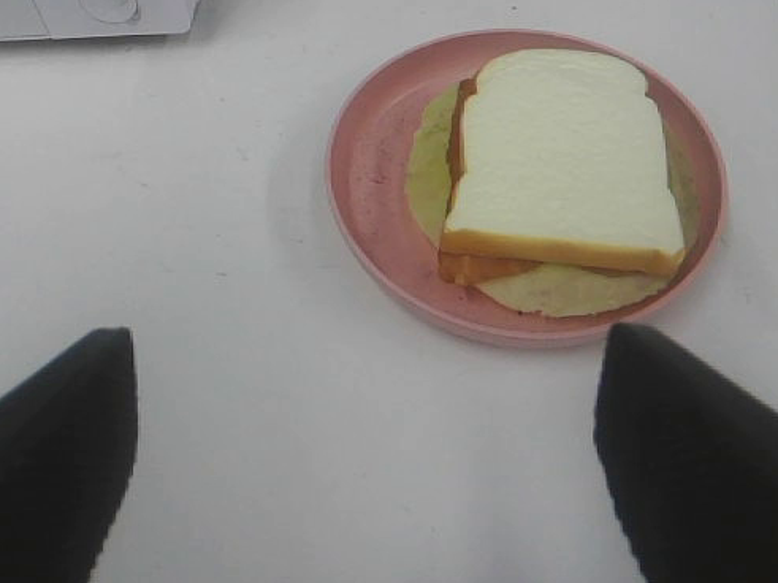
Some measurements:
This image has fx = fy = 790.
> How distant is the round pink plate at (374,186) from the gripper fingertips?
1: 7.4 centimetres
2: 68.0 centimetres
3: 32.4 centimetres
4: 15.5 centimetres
3
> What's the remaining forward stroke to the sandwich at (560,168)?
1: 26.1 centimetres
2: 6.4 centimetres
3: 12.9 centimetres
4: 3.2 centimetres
1
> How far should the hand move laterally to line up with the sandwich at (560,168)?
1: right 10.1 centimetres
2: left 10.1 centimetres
1
